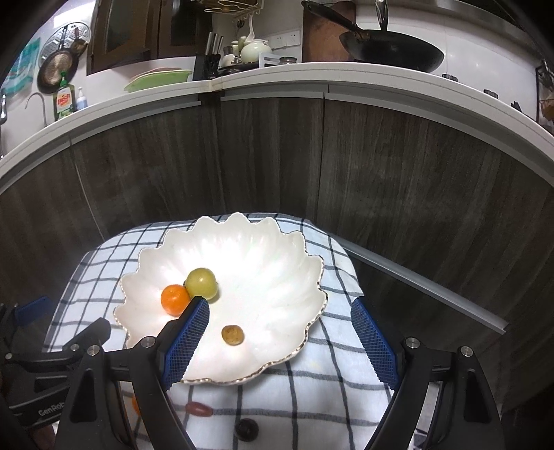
(1) Which sits in front relative to the camera, the surface at column 409, row 112 or the surface at column 109, row 192? Tell me briefly.
Solution: The surface at column 409, row 112 is nearer the lens.
(2) Give me the range from the camera to the surface at column 412, row 234. Tell me briefly.
Solution: 367 millimetres from the camera.
(3) how about the surface at column 359, row 125, is it farther than 730 millimetres from the camera
Yes or no?
Solution: no
(4) For the surface at column 432, row 314 and the surface at column 387, row 167, which is farther from the camera? Tell me briefly.
Solution: The surface at column 432, row 314 is further.
(5) How far is the surface at column 315, row 107 from where the picture was taken? Tell me briefly.
Solution: Looks like 373 millimetres.
(6) What's the distance between the surface at column 387, row 167 and the surface at column 409, row 112? Tell me briefly.
Solution: Close to 113 millimetres.
